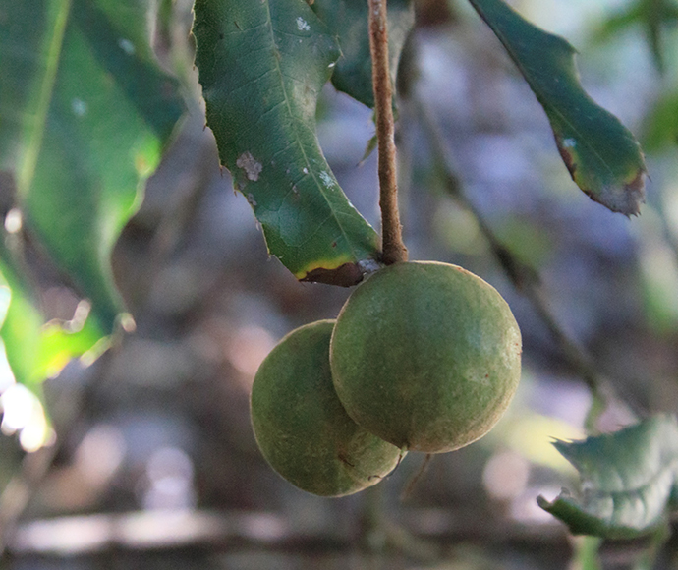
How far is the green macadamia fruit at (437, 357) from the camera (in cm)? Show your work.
Opposite edges: (427, 261), (427, 454)
Actual size ≈ 3.2 cm
Size in the image = 454 - 261 = 193 px
Focal length ≈ 2580 px
Depth = focal length * actual size / size in the image = 2580 * 3.2 / 193 = 42.8 cm
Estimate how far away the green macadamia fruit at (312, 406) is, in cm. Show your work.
Opposite edges: (284, 336), (363, 490)
Actual size ≈ 3.0 cm
Size in the image = sqrt((363 - 284)^2 + (490 - 336)^2) = 173 px
Depth = focal length * actual size / size in the image = 2580 * 3.0 / 173 = 44.7 cm
